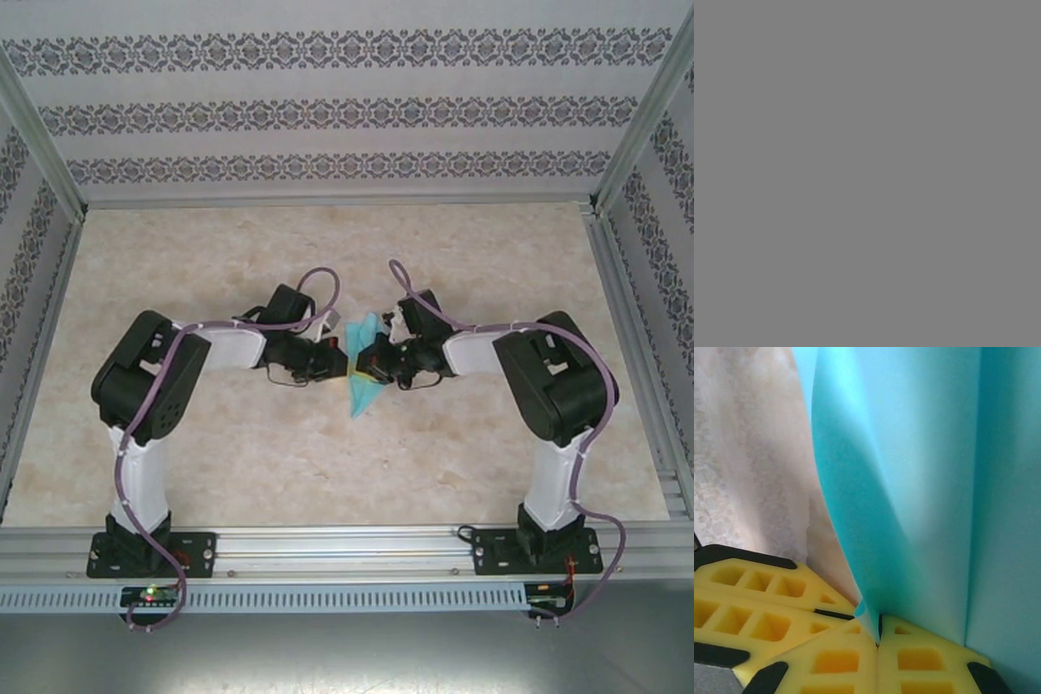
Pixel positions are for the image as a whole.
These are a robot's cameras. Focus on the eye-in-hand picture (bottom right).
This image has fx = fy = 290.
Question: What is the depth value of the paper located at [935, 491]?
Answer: Around 0.059 m.

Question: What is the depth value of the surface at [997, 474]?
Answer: Around 0.050 m.

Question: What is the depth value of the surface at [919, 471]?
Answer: Around 0.060 m.

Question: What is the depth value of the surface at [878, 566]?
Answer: Around 0.076 m.

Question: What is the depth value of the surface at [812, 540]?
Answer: Around 0.121 m.

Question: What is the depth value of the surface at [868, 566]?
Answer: Around 0.077 m.

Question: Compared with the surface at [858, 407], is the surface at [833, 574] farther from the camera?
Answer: Yep

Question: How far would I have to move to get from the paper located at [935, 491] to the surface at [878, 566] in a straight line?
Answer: They're about 0.027 m apart.

